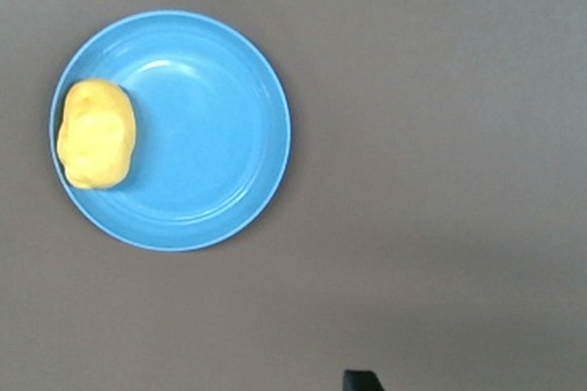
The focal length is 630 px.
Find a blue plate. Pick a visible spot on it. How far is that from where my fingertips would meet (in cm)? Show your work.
Where the fingertips would meet: at (163, 383), depth ≈ 16.4 cm
Blue plate: at (212, 119), depth ≈ 53.6 cm
Ahead = object depth - fingertip depth = 53.6 - 16.4 = 37.2 cm
Right of the fingertips ≈ 1.8 cm
Down from the fingertips ≈ -8.9 cm
Distance = √(ahead² + right² + down²) = √(37.2² + 1.8² + (-8.9)²) = 38.3 cm
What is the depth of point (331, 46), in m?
0.53
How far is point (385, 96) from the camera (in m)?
0.53
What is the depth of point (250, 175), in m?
0.54
